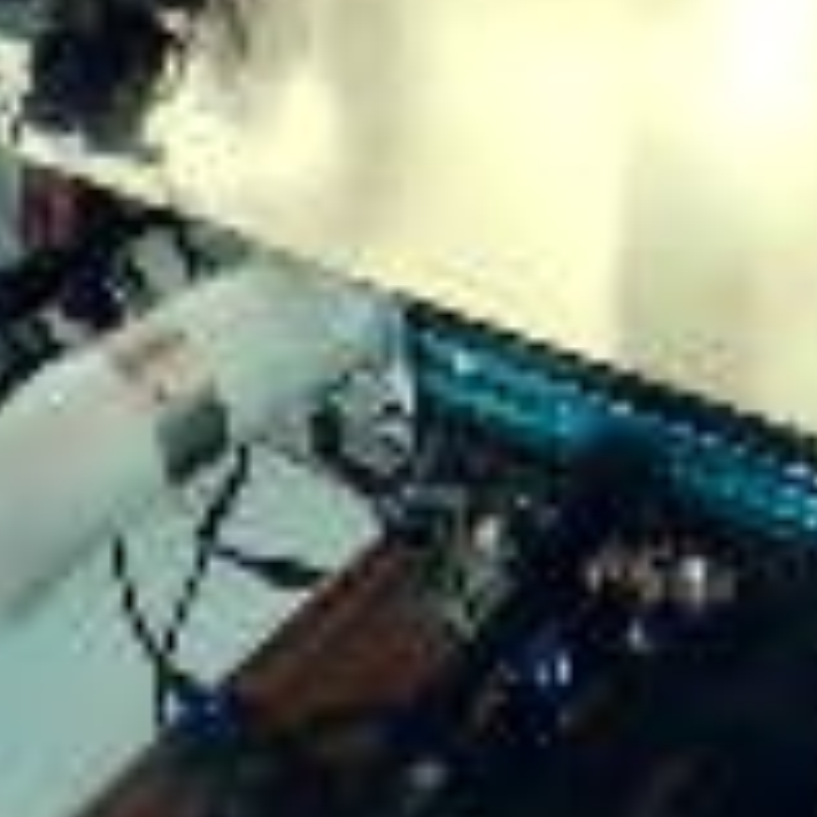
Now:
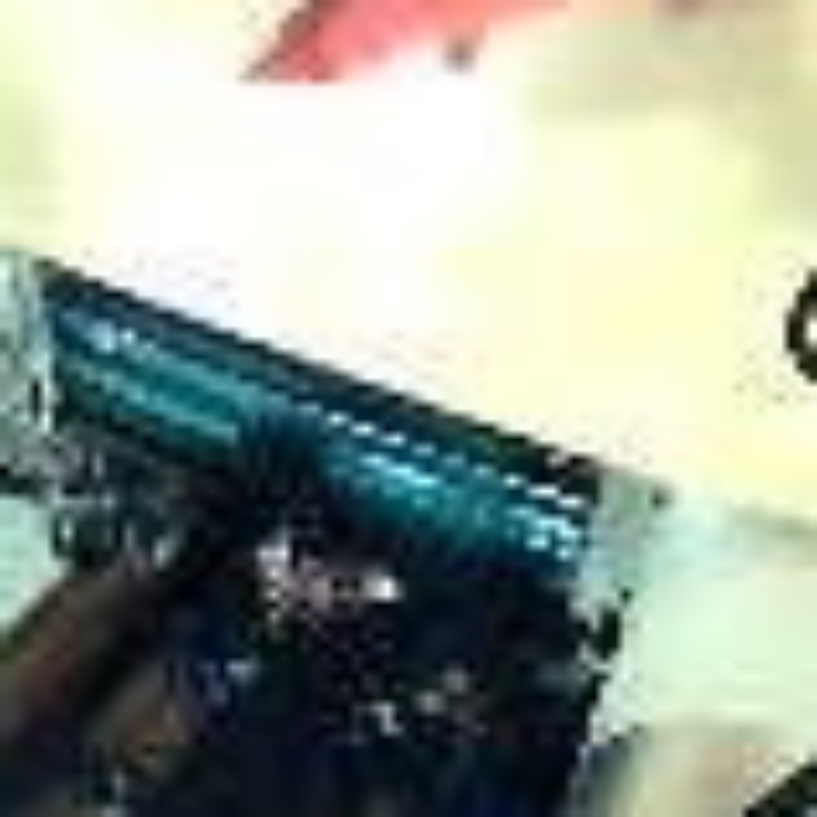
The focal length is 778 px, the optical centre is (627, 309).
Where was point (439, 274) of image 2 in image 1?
[801, 316]
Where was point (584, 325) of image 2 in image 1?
out of view
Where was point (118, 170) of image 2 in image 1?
[497, 228]
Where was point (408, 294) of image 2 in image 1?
[771, 333]
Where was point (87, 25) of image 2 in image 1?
[461, 106]
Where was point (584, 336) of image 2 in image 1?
out of view
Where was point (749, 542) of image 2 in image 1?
out of view
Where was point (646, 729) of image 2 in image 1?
out of view
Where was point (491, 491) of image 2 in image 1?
out of view
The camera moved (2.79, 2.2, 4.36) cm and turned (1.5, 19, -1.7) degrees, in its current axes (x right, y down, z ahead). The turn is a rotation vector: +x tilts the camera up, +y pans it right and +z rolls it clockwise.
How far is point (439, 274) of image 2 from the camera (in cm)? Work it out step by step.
In image 1: (801, 316)
Lens distortion: small
Without the rotation = (801, 316) rotated by (-1.5, -19, 1.7) degrees = (539, 338)
Shift in x = 539 - 439 = 100 px
Pixels from centre = 539 - 627 = -88 px
Depth = (focal length × move right - pixels from centre × move ahead) / shift = (778 × 2.79 - (-88) × 4.36) / 100 = (2170.62 - (-383.68)) / 100 = 2554.3 / 100 = 25.5 cm
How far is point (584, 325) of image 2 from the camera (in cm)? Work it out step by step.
In image 1: out of view, so can't triangulate
Estimated depth ≈ 24.0 cm
